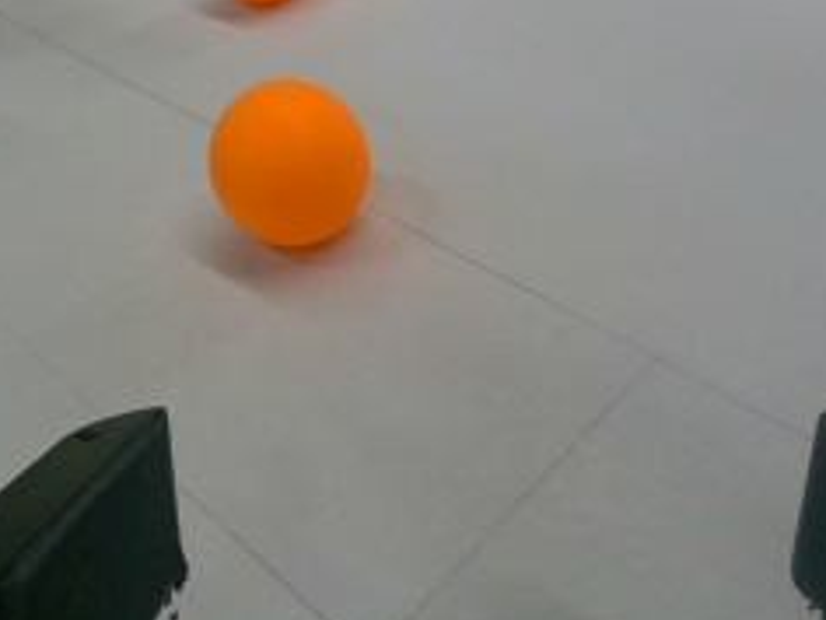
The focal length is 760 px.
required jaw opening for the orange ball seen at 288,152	3.8 centimetres.
